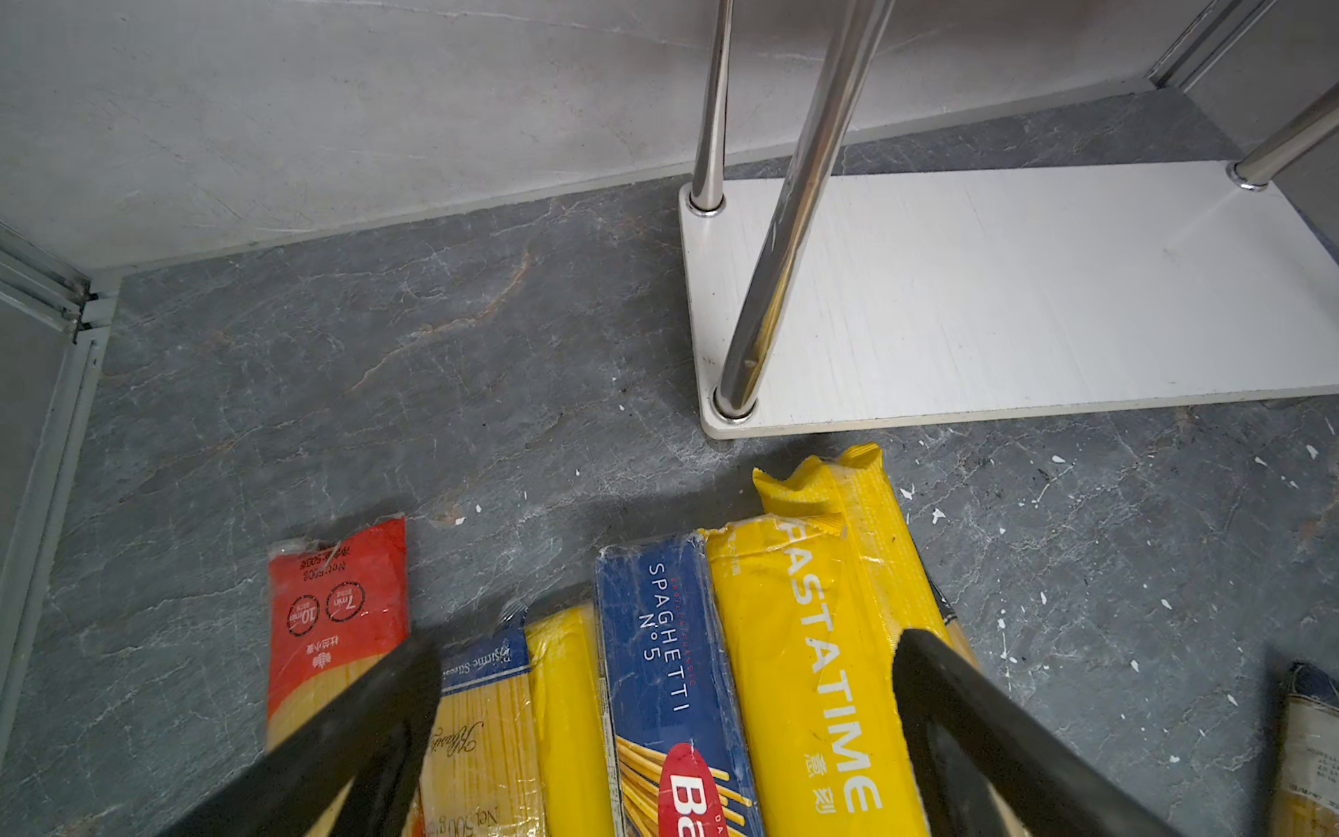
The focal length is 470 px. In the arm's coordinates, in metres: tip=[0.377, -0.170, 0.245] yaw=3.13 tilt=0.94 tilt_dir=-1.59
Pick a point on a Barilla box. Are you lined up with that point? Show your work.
Barilla box: pixel (685, 774)
Going straight down, the gripper lands at: (663, 659)
Offset right in the picture: about 0.011 m
Offset up in the picture: about -0.046 m
Picture right, in the arm's axes = (cos(yaw), sin(yaw)) = (cos(3.13), sin(3.13)) = (-1.000, 0.012)
Picture up, in the arm's axes = (-sin(yaw), cos(yaw)) = (-0.012, -1.000)
Move = offset right * picture right + offset up * picture up = 0.011 * (-1.000, 0.012) + (-0.046) * (-0.012, -1.000) = (-0.010, 0.046) m
Goal = tip + move = (0.377, -0.170) + (-0.010, 0.046) = (0.367, -0.124) m
Distance to move = sqrt((-0.010)^2 + 0.046^2) = 0.047 m
Lined up (within 0.02 m)? 0.047 >= 0.02, so no
